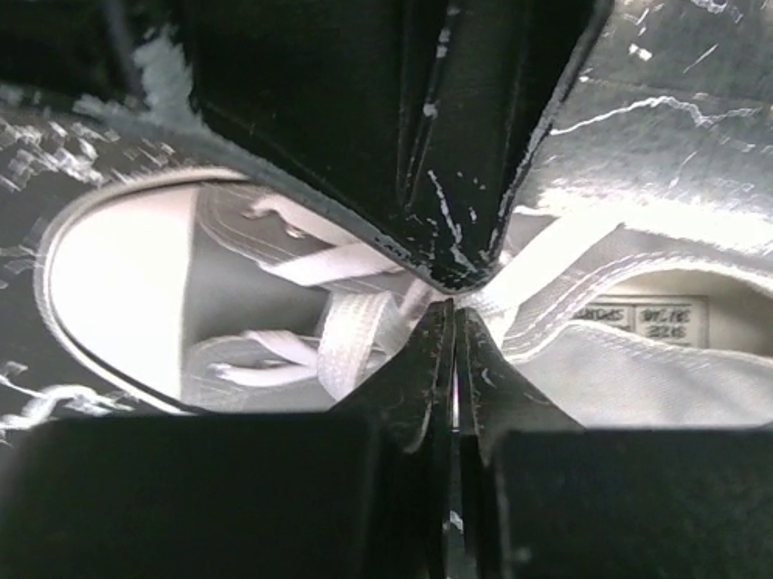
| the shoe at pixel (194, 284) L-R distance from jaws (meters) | 0.083 left |
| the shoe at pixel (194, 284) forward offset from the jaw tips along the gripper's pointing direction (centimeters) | 2.9 |
